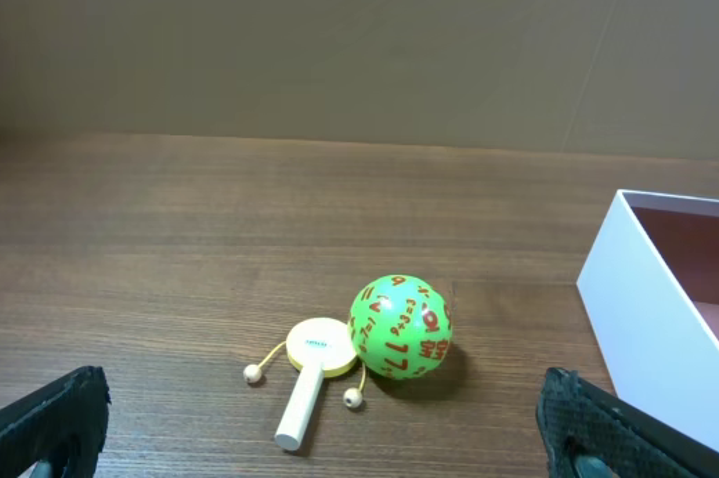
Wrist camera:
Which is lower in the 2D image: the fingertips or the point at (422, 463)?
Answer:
the point at (422, 463)
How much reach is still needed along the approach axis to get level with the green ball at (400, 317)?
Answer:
143 millimeters
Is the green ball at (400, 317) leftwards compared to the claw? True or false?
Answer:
false
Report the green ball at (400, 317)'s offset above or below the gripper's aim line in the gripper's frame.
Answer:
88 millimeters down
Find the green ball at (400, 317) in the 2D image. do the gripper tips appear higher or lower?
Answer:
lower
